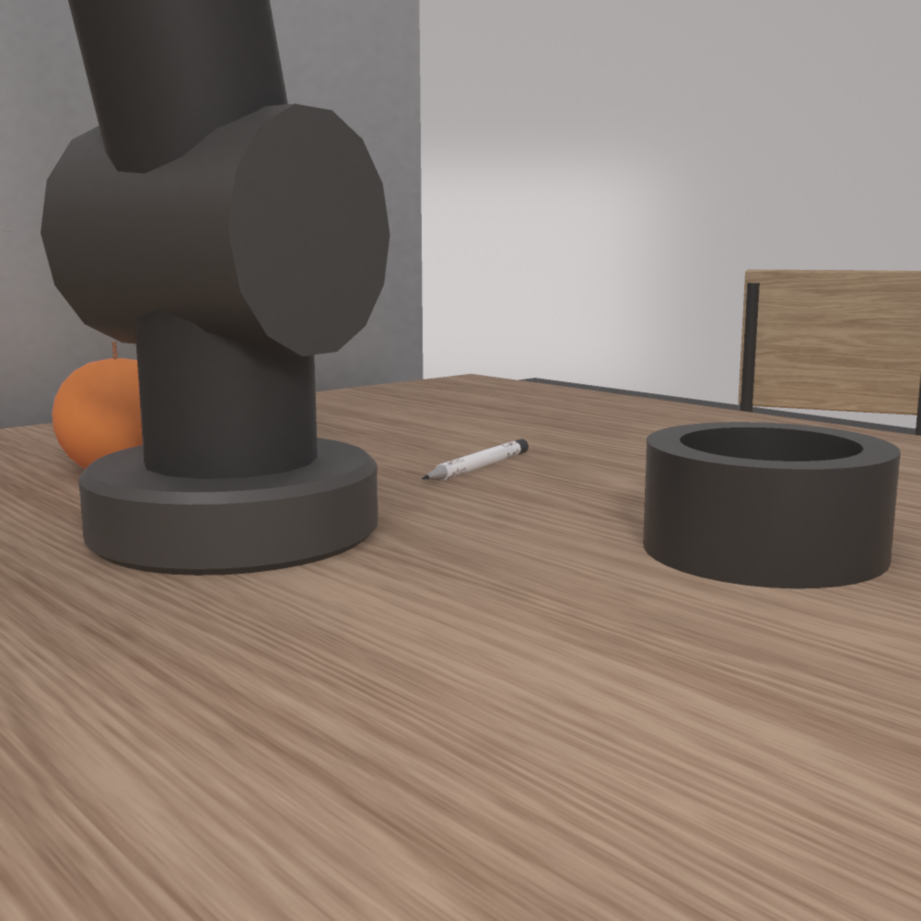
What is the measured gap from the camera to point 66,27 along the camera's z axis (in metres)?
0.828

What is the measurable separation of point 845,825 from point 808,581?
0.174m

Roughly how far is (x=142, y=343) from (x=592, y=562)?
21.4cm

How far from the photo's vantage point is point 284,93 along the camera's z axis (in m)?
0.438

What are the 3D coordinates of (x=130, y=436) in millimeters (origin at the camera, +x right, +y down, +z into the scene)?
(-182, -13, 574)

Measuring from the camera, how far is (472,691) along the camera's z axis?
1.037 feet

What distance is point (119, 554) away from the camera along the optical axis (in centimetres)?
43.0

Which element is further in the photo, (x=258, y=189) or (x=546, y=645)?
(x=258, y=189)

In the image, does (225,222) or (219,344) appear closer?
(225,222)

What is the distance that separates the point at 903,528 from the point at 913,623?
132 millimetres

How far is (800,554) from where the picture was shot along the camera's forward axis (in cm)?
40.4

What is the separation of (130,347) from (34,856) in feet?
2.377

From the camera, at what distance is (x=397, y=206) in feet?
3.522

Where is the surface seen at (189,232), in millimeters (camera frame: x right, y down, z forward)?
(-104, -87, 398)

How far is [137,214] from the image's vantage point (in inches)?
16.27

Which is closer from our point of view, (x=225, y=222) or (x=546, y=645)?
(x=546, y=645)

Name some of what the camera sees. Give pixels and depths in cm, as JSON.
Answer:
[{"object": "pen", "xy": [477, 460], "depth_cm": 61.3}]

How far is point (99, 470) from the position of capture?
1.504 ft
